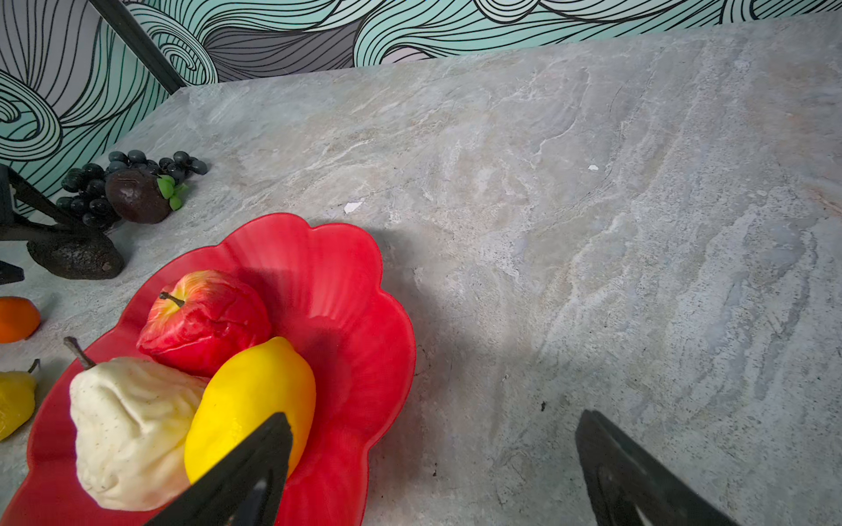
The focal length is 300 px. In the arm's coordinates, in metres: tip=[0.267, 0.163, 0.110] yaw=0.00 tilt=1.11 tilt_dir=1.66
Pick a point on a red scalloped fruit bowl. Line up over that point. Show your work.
Red scalloped fruit bowl: at (328, 273)
Going straight down, the gripper lands at: (463, 458)
Offset right in the image ≈ -0.099 m
Offset up in the image ≈ 0.122 m
Image right, in the arm's axes = (cos(yaw), sin(yaw)) = (cos(0.00), sin(0.00)) = (1.000, 0.000)
Image up, in the arm's axes = (-sin(yaw), cos(yaw)) = (0.000, 1.000)
Move = offset right × image right + offset up × image up = -0.099 × (1.000, 0.000) + 0.122 × (0.000, 1.000) = (-0.099, 0.122) m
Goal = tip + move = (0.267, 0.163) + (-0.099, 0.122) = (0.168, 0.285) m
Distance to move = √((-0.099)² + 0.122²) = 0.157 m
Lined up before the move (within 0.02 m)? 0.157 ≥ 0.02, so no
